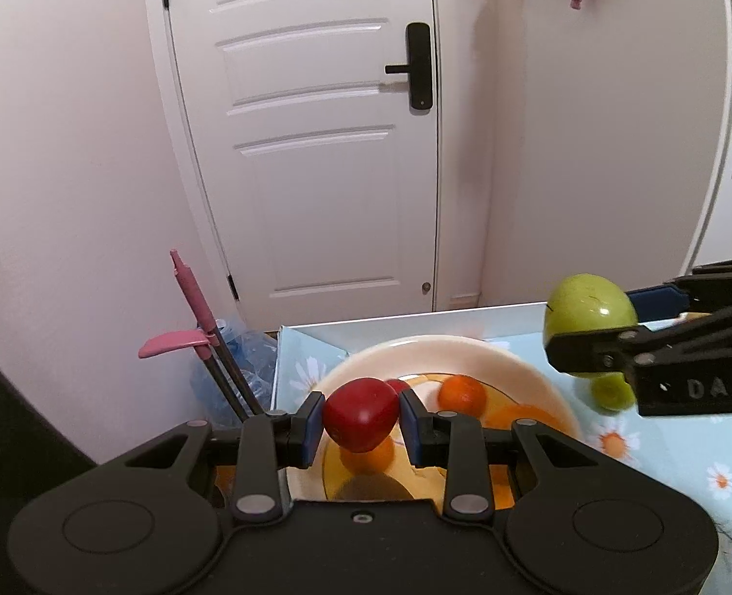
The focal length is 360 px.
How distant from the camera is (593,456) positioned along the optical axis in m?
0.07

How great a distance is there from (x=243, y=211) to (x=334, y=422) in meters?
1.13

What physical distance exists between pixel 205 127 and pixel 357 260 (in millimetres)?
698

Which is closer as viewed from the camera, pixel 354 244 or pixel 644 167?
pixel 644 167

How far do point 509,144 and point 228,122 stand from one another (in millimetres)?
843

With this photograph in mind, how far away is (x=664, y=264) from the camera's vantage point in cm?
43.3

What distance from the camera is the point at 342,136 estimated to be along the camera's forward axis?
3.349ft

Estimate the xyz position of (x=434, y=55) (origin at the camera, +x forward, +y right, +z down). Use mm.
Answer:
(878, 198, -712)

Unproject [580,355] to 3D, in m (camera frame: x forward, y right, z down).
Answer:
(0.129, 0.088, 0.023)

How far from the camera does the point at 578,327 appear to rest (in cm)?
14.3

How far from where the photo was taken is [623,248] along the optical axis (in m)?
0.54

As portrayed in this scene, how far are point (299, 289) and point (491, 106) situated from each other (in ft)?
3.08

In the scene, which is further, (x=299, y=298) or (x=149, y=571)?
(x=299, y=298)

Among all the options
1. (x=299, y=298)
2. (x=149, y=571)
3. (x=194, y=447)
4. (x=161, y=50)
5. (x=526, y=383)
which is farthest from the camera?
(x=299, y=298)

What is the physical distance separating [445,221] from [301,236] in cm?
49.8

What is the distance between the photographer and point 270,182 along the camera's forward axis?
1.09 meters

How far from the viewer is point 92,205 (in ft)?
1.93

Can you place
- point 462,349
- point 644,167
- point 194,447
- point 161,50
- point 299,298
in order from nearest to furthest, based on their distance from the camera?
point 194,447
point 462,349
point 644,167
point 161,50
point 299,298

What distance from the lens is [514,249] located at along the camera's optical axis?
3.480 feet

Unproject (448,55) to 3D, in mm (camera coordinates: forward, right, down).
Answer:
(873, 242, -717)

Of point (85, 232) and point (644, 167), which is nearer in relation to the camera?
point (644, 167)

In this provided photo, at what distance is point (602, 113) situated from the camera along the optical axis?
0.52 metres

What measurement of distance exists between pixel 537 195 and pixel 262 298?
3.386 ft
